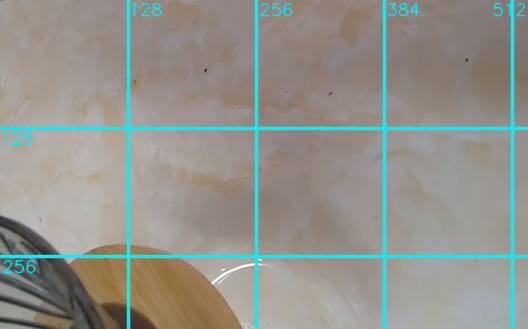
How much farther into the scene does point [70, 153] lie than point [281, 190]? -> 76 mm
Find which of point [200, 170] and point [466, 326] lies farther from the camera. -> Point [200, 170]
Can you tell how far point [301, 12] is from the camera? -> 285 mm
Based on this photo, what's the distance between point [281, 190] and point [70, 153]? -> 183 mm
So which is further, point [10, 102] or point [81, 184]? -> Point [10, 102]
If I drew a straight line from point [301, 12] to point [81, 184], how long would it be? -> 196 mm
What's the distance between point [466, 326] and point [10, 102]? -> 386 mm
